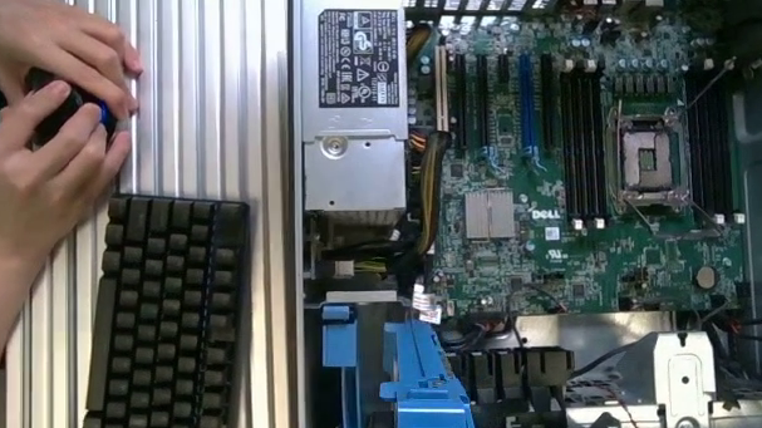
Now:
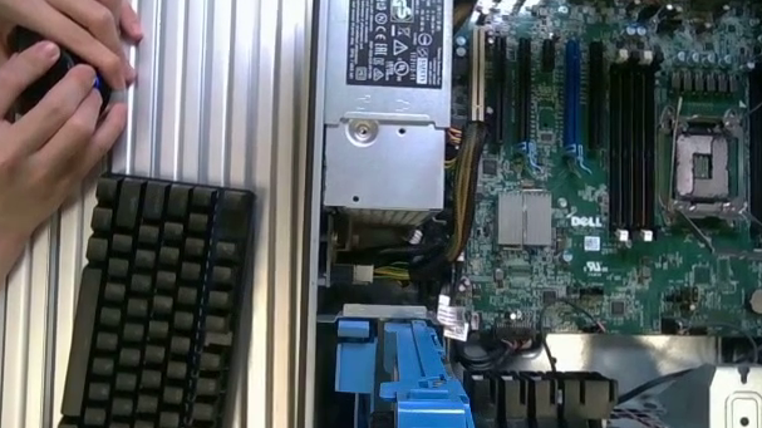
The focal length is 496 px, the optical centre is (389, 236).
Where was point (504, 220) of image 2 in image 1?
[471, 216]
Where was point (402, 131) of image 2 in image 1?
[368, 144]
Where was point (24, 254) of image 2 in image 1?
[45, 268]
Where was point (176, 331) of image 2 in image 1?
[184, 331]
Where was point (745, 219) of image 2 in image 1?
[686, 204]
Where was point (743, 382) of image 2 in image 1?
[682, 345]
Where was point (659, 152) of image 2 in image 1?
[608, 149]
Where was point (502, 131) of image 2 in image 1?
[466, 137]
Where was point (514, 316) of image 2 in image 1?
[484, 302]
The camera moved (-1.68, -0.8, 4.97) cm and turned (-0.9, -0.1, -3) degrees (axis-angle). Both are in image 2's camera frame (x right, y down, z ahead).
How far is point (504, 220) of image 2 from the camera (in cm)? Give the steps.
Same point in image 1: (471, 216)
Lens distortion: small
With the camera's turn undone = (471, 216) rotated by (0.9, 0.1, 3) degrees = (473, 213)
Parallax in x = 473 − 504 = -31 px
Pixels from centre = 473 − 389 = 84 px
Depth = (focal length × move right − pixels from centre × move ahead) ÷ parallax = (496 × (-1.68) − 84 × 4.97) ÷ (-31) = (-833.28 − 417.48) ÷ (-31) = -1250.76 ÷ (-31) = 40.3 cm
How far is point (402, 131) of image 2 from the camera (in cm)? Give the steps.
Same point in image 1: (368, 144)
Lens distortion: small
With the camera's turn undone = (368, 144) rotated by (0.9, 0.1, 3) degrees = (374, 135)
Parallax in x = 374 − 402 = -28 px
Pixels from centre = 374 − 389 = -15 px
Depth = (focal length × move right − pixels from centre × move ahead) ÷ parallax = (496 × (-1.68) − (-15) × 4.97) ÷ (-28) = (-833.28 − (-74.55)) ÷ (-28) = -758.73 ÷ (-28) = 27.1 cm
